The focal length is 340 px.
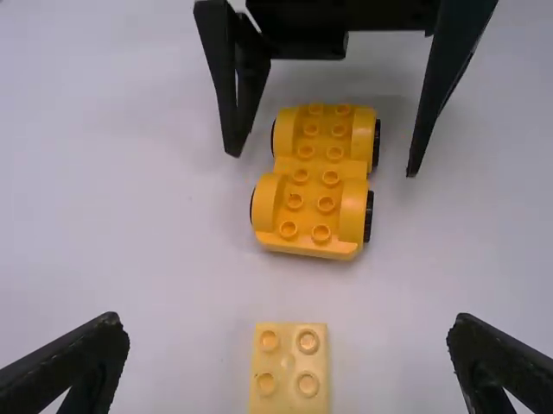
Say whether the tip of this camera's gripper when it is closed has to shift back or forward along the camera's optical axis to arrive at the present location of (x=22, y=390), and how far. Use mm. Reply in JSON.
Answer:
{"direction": "back", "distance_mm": 35}

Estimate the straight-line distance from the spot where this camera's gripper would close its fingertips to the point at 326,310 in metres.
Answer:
0.074

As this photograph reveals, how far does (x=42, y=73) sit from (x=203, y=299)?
0.958ft

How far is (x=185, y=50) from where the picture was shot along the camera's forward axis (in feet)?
0.957

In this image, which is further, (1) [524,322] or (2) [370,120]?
(2) [370,120]

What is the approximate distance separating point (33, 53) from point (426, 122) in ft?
1.276

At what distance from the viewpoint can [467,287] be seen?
158 millimetres

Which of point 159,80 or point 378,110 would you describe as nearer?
point 378,110

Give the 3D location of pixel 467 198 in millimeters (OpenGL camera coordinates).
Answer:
(99, 6, -180)

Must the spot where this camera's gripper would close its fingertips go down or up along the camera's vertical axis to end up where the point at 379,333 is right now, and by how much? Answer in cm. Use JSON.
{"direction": "down", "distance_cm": 2.3}

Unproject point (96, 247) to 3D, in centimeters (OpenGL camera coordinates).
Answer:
(-11.5, -2.3, -20.6)

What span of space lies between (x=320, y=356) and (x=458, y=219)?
0.334ft

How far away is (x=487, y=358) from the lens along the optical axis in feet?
0.253

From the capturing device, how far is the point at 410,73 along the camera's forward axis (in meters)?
0.232

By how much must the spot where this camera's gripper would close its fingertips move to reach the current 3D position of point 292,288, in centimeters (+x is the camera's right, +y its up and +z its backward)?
(0.4, -0.6, -7.8)

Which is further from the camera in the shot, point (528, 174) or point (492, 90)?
point (492, 90)

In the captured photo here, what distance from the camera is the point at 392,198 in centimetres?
18.8

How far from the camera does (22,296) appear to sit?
19.9 cm

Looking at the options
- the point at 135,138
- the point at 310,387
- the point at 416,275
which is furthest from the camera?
the point at 135,138

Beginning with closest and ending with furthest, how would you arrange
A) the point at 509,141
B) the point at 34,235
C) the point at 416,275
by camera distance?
the point at 416,275
the point at 509,141
the point at 34,235

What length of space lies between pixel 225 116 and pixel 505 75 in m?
0.183

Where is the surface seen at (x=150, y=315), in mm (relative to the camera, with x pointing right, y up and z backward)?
(-71, -56, -179)

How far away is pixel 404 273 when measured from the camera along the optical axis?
167 mm

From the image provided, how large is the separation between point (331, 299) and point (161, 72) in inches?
9.24

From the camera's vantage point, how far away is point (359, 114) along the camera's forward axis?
18.4 centimetres

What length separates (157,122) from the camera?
25.2cm

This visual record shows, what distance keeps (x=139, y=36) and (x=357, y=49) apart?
0.207m
